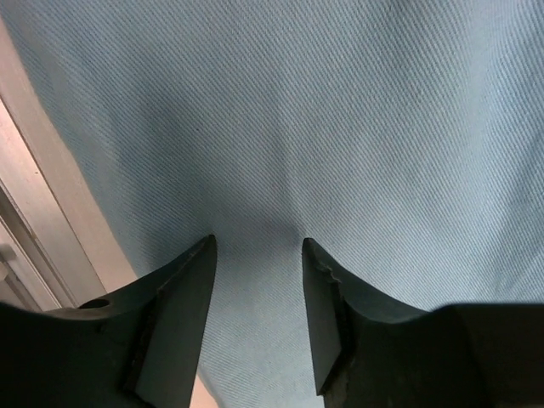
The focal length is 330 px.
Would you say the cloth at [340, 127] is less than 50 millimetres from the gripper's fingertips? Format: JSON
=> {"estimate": false}
